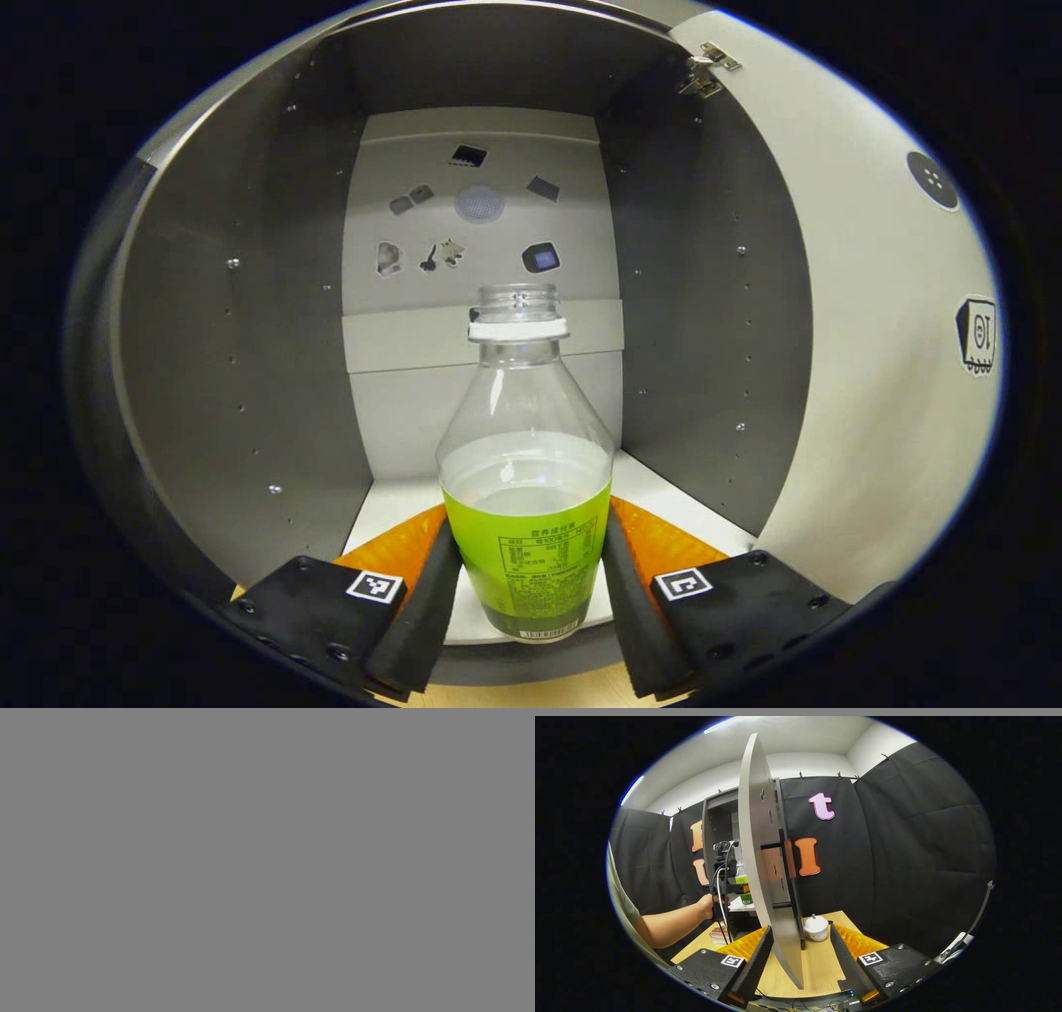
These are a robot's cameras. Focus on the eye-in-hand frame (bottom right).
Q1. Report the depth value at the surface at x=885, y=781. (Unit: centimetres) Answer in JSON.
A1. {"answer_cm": 67.5}

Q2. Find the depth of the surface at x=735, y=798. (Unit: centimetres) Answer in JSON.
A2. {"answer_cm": 48.9}

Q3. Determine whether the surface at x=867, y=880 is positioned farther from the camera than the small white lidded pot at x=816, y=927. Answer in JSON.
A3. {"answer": true}

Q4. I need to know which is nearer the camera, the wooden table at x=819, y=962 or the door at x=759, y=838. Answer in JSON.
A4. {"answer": "door"}

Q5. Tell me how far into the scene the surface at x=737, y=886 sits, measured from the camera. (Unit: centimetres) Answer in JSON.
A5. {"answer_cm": 34.2}

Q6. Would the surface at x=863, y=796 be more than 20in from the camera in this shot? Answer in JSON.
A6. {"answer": true}

